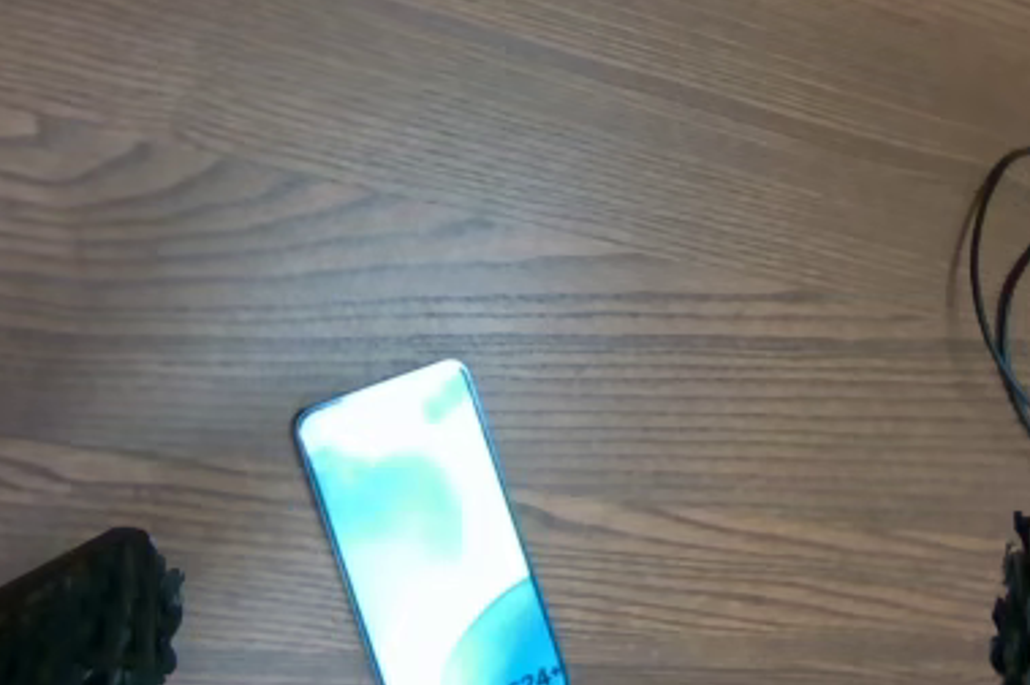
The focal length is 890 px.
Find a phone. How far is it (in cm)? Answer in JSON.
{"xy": [395, 447], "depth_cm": 37.1}
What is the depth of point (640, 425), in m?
0.427
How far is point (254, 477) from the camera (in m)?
0.356
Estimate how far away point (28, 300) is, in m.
0.333
